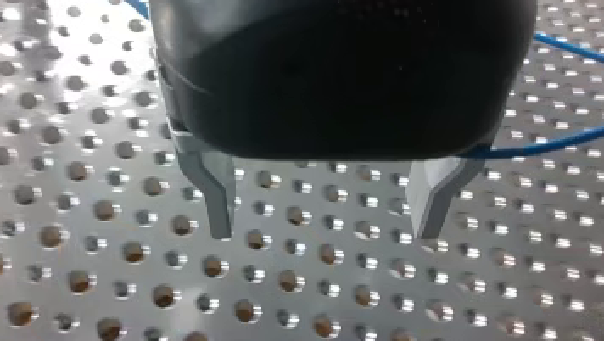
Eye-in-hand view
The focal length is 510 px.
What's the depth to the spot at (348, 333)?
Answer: 18.1cm
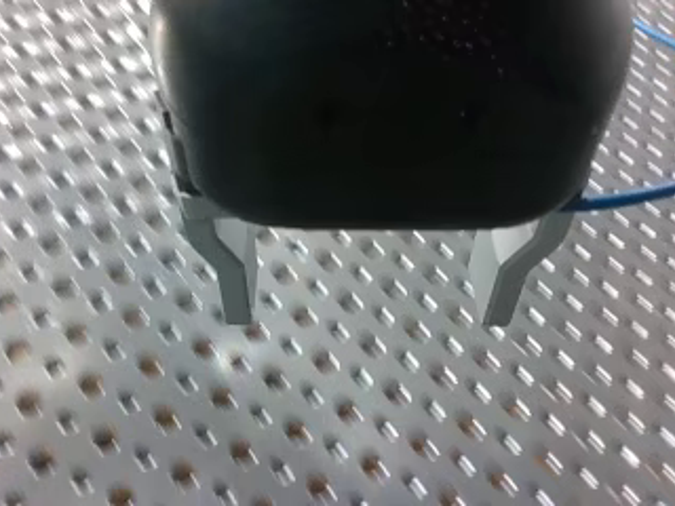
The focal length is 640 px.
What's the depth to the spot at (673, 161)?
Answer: 33.9cm
